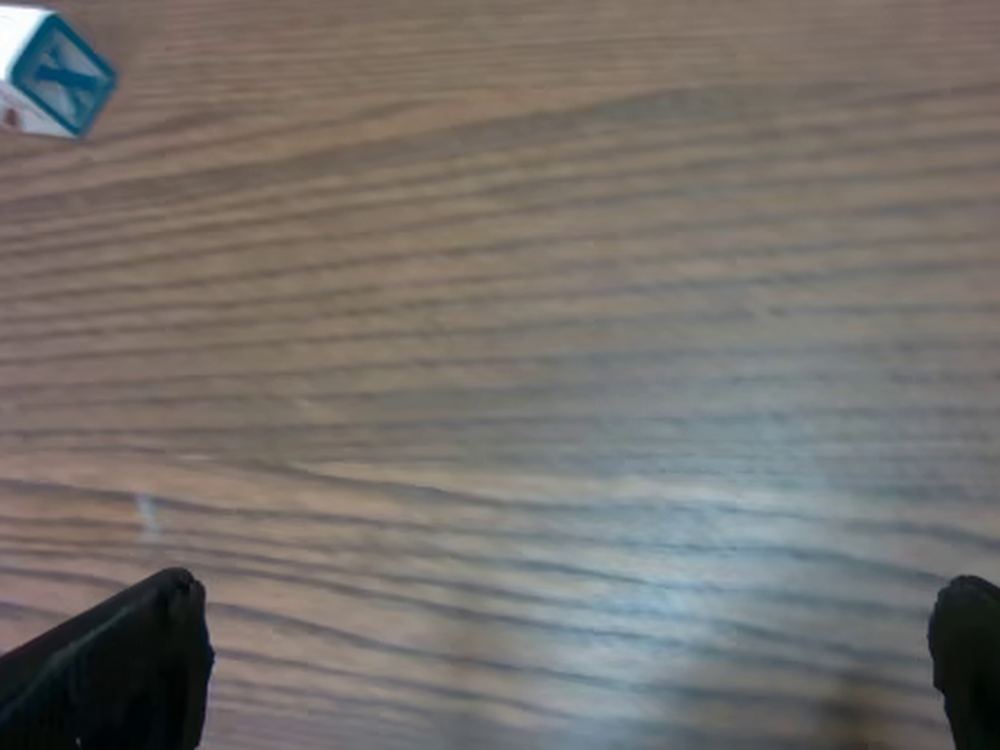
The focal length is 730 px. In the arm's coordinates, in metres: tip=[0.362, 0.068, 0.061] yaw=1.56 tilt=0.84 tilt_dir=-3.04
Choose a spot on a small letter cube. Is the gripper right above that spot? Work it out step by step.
Small letter cube: pixel (10, 59)
Where the gripper would land: (628, 630)
Gap right in the picture ≈ -0.189 m
Gap up in the picture ≈ 0.164 m
Picture right, in the arm's axes = (cos(yaw), sin(yaw)) = (cos(1.56), sin(1.56)) = (0.011, 1.000)
Picture up, in the arm's axes = (-sin(yaw), cos(yaw)) = (-1.000, 0.011)
Move = gap right * picture right + gap up * picture up = -0.189 * (0.011, 1.000) + 0.164 * (-1.000, 0.011) = (-0.166, -0.187) m
New position = tip + move = (0.362, 0.068) + (-0.166, -0.187) = (0.196, -0.119) m
Distance to move = sqrt((-0.166)^2 + (-0.187)^2) = 0.250 m
Lined up (within 0.02 m)? 0.250 >= 0.02, so no
